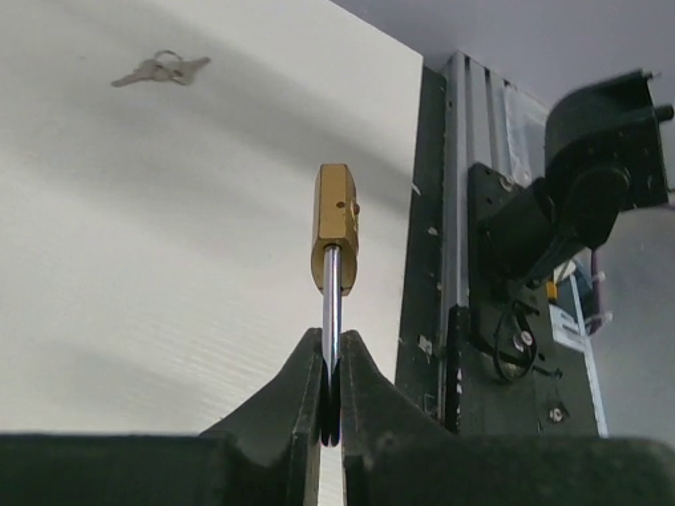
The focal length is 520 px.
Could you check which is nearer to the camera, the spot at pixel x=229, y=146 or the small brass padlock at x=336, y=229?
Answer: The small brass padlock at x=336, y=229
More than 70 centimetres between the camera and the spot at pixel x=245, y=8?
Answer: Nope
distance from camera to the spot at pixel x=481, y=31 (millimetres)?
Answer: About 607 millimetres
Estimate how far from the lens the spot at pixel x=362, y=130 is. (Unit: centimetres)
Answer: About 43.6 centimetres
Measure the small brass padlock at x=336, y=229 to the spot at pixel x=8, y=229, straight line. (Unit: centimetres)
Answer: About 19.8 centimetres
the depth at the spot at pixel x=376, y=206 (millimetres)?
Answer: About 389 millimetres
